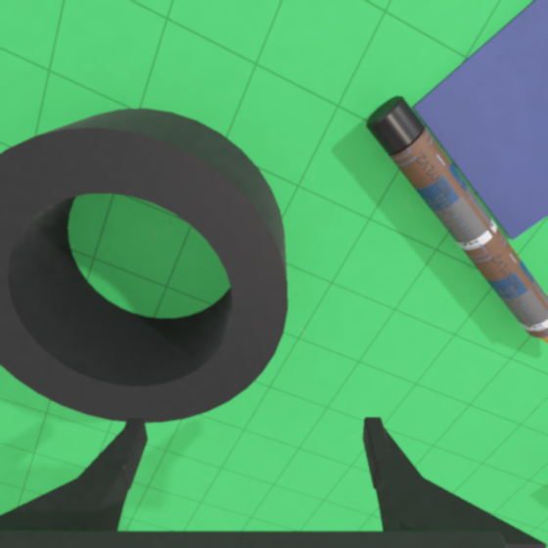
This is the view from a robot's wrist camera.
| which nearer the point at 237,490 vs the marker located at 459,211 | The marker located at 459,211. |
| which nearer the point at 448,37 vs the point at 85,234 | The point at 448,37. |
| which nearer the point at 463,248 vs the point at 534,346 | The point at 463,248. |
